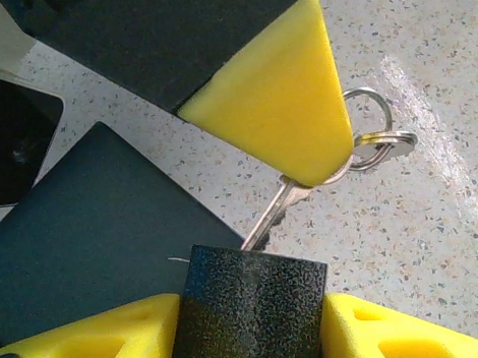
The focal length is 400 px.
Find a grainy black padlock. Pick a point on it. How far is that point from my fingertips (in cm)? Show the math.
Where the fingertips would meet: at (251, 317), depth ~ 9.3 cm
Grainy black padlock: at (251, 315), depth ~ 8.3 cm
Ahead = object depth - fingertip depth = 8.3 - 9.3 = -1.0 cm
Right of the fingertips ~ 0.0 cm
Down from the fingertips ~ -0.4 cm
Distance = sqrt(ahead**2 + right**2 + down**2) = sqrt((-1.0)**2 + 0.0**2 + (-0.4)**2) = 1.1 cm
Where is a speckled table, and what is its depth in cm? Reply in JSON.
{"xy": [450, 234], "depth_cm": 21.3}
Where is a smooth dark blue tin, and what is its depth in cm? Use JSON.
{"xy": [94, 234], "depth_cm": 10.5}
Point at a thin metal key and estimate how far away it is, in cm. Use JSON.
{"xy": [272, 216], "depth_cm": 9.6}
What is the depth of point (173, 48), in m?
0.078
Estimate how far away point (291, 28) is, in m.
0.076
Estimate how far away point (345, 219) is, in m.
0.223
